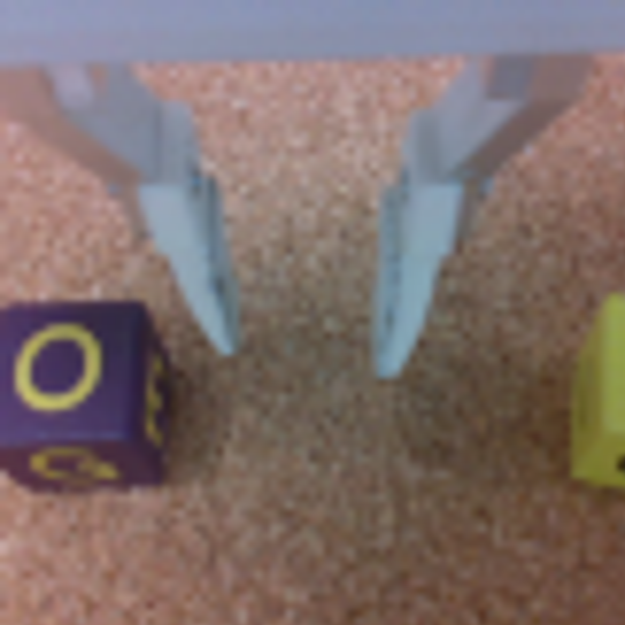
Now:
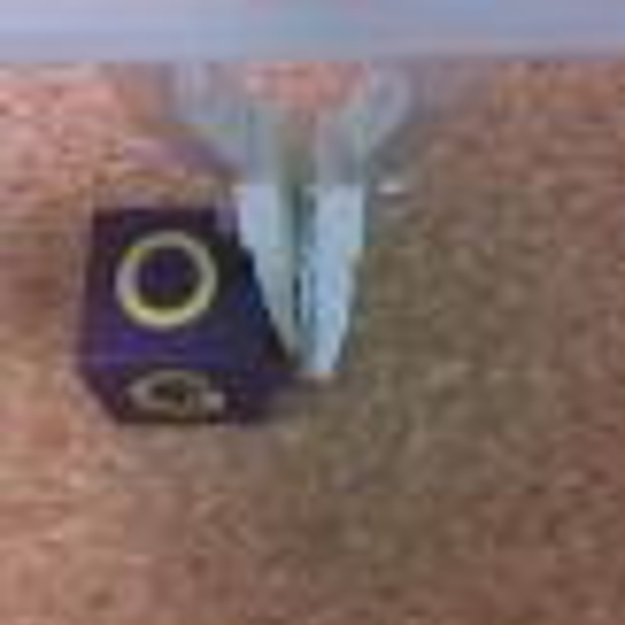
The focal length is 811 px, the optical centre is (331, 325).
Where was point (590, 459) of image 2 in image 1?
[158, 579]
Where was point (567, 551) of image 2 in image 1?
out of view
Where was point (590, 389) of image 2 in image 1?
[184, 512]
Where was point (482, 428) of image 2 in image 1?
[72, 538]
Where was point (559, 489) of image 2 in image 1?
[119, 606]
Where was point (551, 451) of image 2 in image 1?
[126, 568]
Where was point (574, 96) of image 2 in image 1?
[274, 226]
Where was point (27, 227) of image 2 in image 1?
out of view
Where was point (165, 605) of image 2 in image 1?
out of view
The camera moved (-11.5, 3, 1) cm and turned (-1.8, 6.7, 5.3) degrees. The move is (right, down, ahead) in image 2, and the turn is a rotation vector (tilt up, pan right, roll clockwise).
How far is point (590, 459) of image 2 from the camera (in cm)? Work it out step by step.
In image 1: (158, 579)
Lens distortion: small
Without the rotation = (158, 579) rotated by (1.8, -6.7, -5.3) degrees = (82, 578)
Shift in x = 82 - 590 = -508 px
Pixels from centre = 82 - 331 = -249 px
Depth = (focal length * move right - pixels from centre * move ahead) / shift = (811 * (-11.5) - (-249) * 1) / (-508) = (-9326.5 - (-249)) / (-508) = -9077.5 / (-508) = 17.9 cm
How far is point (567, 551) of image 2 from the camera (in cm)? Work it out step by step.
In image 1: out of view, so can't triangulate
Depth ~ 17.2 cm
